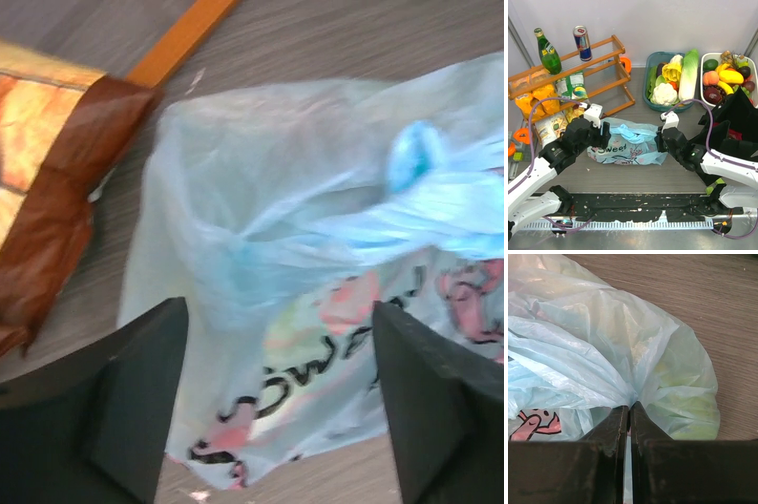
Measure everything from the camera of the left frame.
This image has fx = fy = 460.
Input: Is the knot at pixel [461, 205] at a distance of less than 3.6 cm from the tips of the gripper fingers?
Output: No
